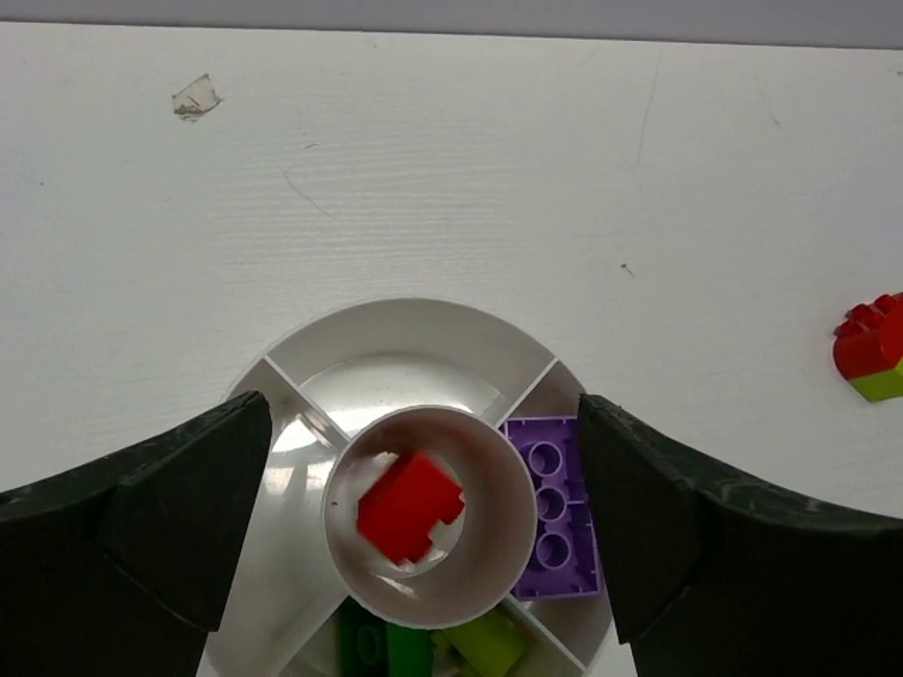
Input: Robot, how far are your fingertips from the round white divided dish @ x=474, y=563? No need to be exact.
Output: Approximately 6 centimeters.
